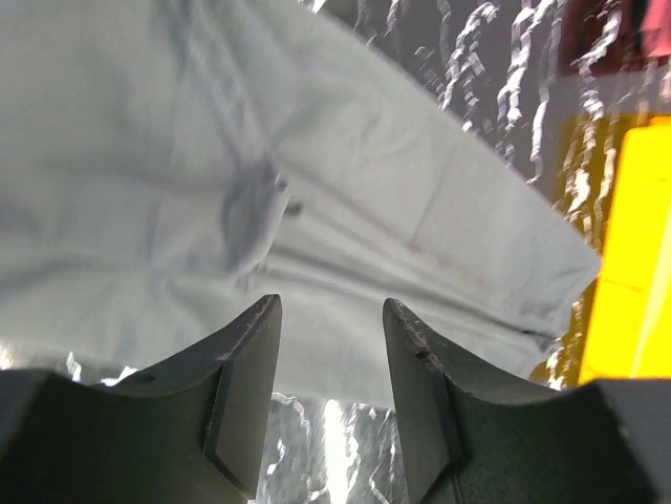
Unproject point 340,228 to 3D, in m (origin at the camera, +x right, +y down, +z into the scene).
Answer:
(0.002, -0.018, 0.267)

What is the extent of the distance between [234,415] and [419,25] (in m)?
0.26

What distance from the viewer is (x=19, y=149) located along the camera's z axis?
0.551 feet

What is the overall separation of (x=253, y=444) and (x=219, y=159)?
15.1cm

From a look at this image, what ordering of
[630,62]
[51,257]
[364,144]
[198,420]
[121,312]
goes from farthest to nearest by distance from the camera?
[630,62]
[364,144]
[121,312]
[51,257]
[198,420]

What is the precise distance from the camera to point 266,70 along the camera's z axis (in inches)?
8.46

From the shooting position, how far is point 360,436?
1.096ft

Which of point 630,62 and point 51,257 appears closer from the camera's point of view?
point 51,257

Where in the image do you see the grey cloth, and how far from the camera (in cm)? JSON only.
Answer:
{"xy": [316, 179], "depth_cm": 24.8}

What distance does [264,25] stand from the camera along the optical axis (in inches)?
8.21

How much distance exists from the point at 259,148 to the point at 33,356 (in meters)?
0.15

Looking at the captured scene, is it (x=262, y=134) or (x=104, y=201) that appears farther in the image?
(x=262, y=134)

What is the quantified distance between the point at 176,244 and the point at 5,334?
83 mm

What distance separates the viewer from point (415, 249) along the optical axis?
311 millimetres

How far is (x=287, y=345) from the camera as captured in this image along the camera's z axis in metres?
0.27

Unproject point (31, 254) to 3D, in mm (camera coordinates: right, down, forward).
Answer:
(-136, -1, 180)

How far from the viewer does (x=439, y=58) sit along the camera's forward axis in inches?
10.90

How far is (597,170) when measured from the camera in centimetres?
43.1
